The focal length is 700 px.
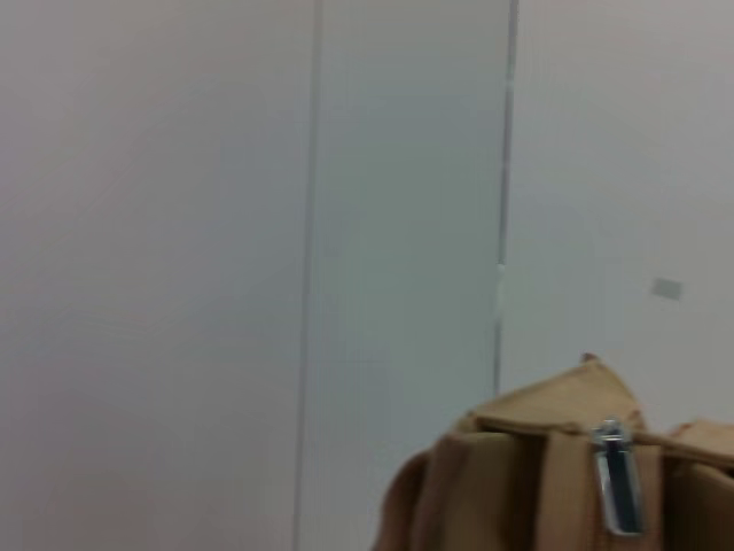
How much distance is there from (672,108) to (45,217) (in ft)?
2.160

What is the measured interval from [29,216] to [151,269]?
0.086 metres

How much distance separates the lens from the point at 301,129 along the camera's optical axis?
1.922ft

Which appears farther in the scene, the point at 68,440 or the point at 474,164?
the point at 474,164

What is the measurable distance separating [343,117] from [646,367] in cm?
45.8

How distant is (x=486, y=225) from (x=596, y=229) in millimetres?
143

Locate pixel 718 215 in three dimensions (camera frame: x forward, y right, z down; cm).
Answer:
(76.2, 38.8, -6.9)

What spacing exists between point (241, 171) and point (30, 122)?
157 millimetres

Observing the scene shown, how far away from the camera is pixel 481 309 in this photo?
78.8 cm

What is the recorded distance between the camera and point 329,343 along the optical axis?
0.625 meters

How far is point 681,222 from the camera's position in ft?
2.565

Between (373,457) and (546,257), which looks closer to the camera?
(373,457)

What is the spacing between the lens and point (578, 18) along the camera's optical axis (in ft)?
2.715

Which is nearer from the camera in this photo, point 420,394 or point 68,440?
point 68,440

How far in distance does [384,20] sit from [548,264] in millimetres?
364

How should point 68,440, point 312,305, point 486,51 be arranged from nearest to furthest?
point 68,440, point 312,305, point 486,51

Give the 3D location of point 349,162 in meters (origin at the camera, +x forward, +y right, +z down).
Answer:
(0.635, -0.009, -0.106)

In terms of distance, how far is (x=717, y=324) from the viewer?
76.7 centimetres

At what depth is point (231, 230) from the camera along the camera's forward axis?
1.749ft

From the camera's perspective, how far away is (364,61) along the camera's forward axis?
0.645m

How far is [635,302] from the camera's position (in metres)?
0.810

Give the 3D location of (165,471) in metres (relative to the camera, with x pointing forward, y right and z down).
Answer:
(0.507, -0.139, 0.139)

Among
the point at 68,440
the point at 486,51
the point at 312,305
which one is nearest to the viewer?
the point at 68,440
